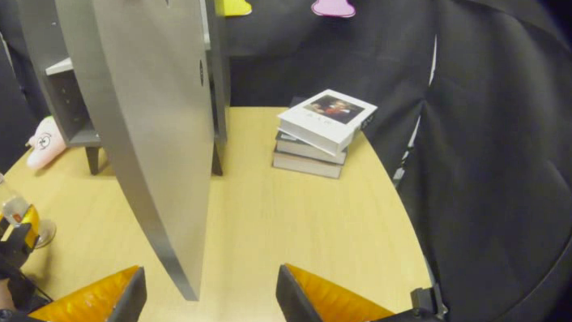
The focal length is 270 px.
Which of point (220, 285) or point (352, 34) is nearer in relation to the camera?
point (220, 285)

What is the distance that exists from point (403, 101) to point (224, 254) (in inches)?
33.72

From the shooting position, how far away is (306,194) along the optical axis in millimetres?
516

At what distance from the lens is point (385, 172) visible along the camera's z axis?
23.34 inches

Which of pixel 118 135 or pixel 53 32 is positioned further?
pixel 53 32

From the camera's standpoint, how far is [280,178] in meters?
0.544

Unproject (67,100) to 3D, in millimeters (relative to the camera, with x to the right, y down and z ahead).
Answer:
(-425, -151, 372)

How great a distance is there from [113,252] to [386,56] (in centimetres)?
99.3

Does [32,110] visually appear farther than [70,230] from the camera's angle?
Yes

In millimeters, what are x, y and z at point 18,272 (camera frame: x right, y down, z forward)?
(-363, 187, 183)

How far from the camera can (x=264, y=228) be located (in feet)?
1.439

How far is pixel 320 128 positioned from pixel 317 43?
0.435 m

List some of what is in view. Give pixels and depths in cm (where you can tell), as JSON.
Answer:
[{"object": "open cabinet door", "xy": [143, 99]}, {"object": "bottle", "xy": [7, 200], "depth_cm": 20.6}]

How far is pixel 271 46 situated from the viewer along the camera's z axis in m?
0.758

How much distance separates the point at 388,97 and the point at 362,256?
0.690m

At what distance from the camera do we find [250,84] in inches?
32.60

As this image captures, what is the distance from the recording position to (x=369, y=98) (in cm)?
88.6

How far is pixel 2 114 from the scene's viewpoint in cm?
46.7
